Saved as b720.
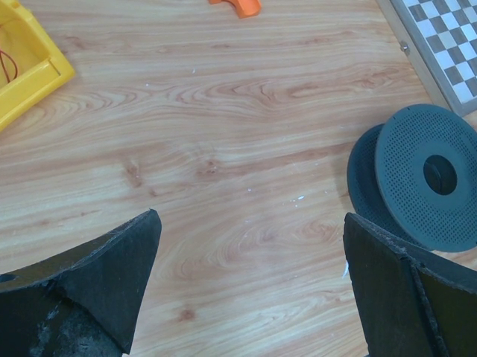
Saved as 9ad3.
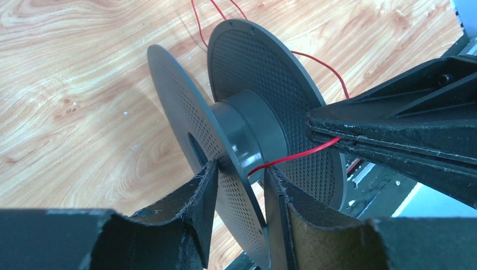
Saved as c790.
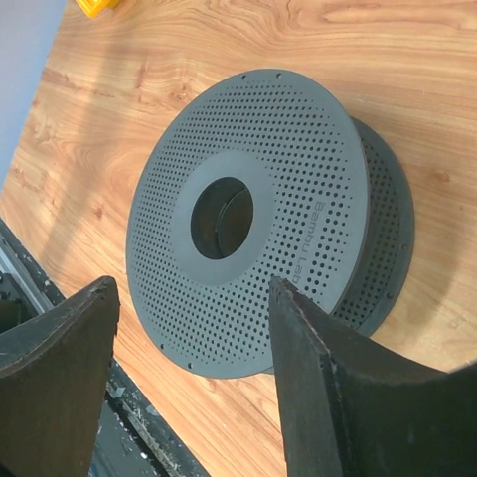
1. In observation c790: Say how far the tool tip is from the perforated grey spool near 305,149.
Roughly 127 mm.
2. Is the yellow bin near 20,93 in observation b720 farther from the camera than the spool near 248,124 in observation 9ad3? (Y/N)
Y.
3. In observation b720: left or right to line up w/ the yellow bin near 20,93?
Left.
